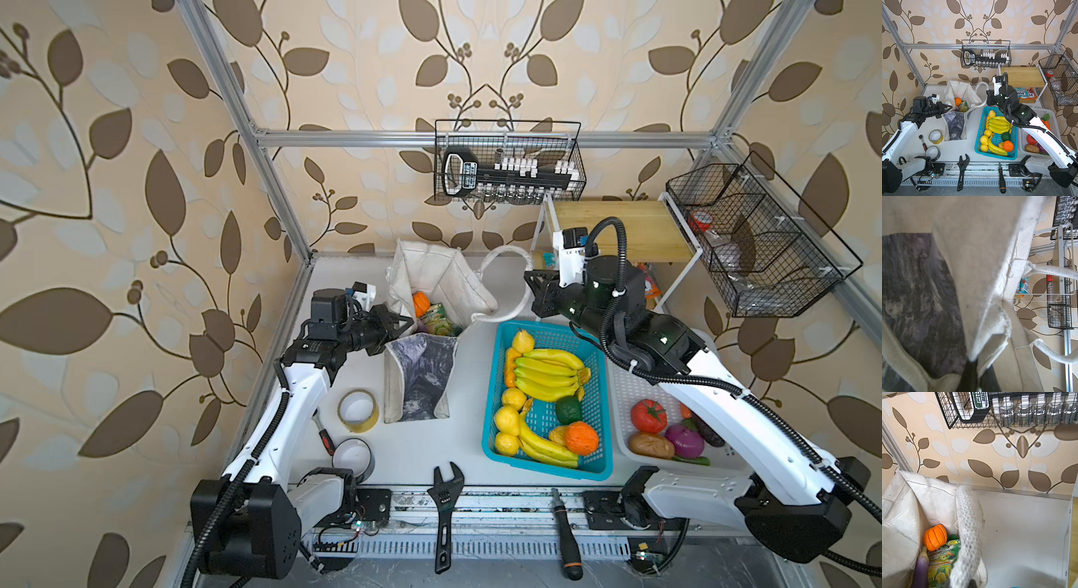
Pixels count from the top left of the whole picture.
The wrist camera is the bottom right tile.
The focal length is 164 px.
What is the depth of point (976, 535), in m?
0.091
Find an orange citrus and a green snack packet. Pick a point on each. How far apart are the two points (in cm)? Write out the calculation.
Orange citrus: at (934, 537), depth ~ 44.2 cm
Green snack packet: at (939, 569), depth ~ 40.7 cm
Gap in the image plane ~ 6.9 cm
Depth gap = 44.2 - 40.7 = 3.5 cm
Distance = sqrt(gap in the image plane**2 + depth gap**2) = sqrt(6.9**2 + 3.5**2) = 7.7 cm
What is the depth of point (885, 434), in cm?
74.8
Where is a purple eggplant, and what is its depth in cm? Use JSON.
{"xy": [919, 579], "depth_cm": 38.7}
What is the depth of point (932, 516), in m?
0.450
